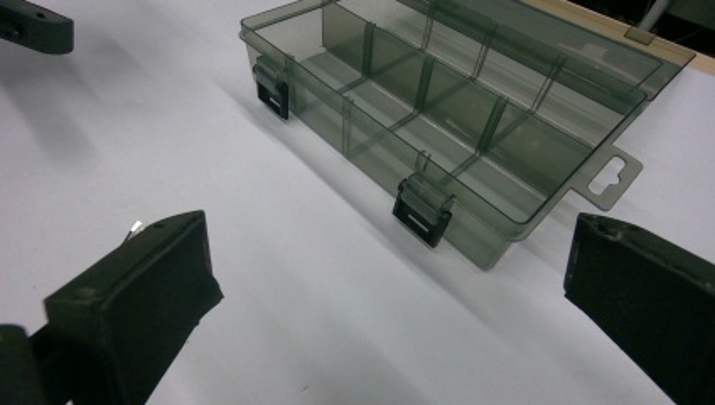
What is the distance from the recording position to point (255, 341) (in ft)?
0.480

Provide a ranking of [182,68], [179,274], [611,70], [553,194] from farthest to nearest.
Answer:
[611,70] > [182,68] > [553,194] > [179,274]

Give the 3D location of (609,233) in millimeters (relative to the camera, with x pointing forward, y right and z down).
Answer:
(78, 54, 7)

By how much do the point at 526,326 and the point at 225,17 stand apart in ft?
1.016

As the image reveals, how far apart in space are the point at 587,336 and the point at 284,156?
0.562 ft

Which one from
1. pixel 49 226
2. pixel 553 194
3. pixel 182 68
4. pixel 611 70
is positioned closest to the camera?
pixel 553 194

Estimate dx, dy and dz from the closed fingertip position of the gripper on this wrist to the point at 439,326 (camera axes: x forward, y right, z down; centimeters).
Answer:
(4.2, 2.6, 4.6)

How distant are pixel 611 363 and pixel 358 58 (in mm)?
218

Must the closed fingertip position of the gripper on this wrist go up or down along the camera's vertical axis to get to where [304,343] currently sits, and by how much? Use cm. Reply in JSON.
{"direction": "down", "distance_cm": 5.0}

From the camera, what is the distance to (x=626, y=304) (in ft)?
0.242

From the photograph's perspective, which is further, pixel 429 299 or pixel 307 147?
pixel 307 147

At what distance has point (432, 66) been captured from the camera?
207 millimetres

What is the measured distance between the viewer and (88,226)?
174mm

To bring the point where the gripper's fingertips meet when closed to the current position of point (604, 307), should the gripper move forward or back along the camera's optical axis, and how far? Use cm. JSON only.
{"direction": "back", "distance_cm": 3.3}

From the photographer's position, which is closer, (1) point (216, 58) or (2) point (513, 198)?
(2) point (513, 198)

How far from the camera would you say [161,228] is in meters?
0.077

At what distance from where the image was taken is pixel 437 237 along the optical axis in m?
0.166

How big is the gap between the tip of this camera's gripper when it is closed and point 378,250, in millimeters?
65

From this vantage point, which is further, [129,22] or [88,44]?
[129,22]

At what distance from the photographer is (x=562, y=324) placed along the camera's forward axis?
0.157 m

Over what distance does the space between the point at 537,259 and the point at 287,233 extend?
0.121 metres

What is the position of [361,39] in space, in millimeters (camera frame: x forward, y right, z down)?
(238, 3, -106)

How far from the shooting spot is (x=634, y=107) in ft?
0.607

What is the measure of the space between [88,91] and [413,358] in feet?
0.827

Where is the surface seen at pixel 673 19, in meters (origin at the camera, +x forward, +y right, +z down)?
(1.281, 1.113, -0.640)

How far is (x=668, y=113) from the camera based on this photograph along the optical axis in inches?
9.88
